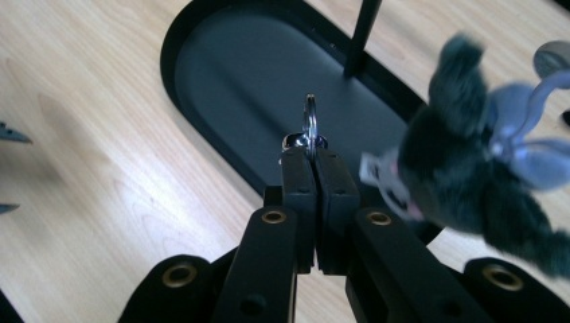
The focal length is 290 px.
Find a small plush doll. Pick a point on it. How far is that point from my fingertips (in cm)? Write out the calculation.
Where the fingertips would meet: at (307, 178), depth ≈ 11.2 cm
Small plush doll: at (468, 166), depth ≈ 12.6 cm
Ahead = object depth − fingertip depth = 12.6 − 11.2 = 1.4 cm
Right of the fingertips ≈ 7.1 cm
Down from the fingertips ≈ -0.4 cm
Distance = √(ahead² + right² + down²) = √(1.4² + 7.1² + (-0.4)²) = 7.2 cm
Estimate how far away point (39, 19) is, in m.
0.32
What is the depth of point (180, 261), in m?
0.06
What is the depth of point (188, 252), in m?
0.26
